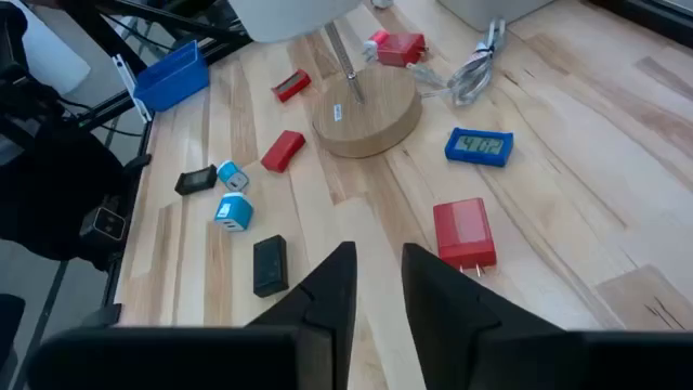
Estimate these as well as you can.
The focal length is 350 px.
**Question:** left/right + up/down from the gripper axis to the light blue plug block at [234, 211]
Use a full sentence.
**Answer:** The alignment correction needed for the light blue plug block at [234, 211] in the gripper's frame is 15 cm left and 11 cm down.

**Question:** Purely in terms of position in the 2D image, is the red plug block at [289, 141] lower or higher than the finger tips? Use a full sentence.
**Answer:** In the 2D image, the red plug block at [289, 141] appears higher than the finger tips.

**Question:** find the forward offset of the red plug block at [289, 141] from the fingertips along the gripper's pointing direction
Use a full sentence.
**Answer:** Only counting the approach direction, the red plug block at [289, 141] is forward of the fingertip plane by 38 cm.

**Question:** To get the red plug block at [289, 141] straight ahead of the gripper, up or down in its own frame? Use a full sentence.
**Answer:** To aim directly at the red plug block at [289, 141], the end effector must shift, in its own frame, down.

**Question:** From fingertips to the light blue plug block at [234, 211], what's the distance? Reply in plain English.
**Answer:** Distance from the fingertips to the light blue plug block at [234, 211]: 34 cm.

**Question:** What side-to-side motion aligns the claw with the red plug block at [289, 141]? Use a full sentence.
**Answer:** The arm's lateral step to align the jaws with the red plug block at [289, 141] is 9 cm left.

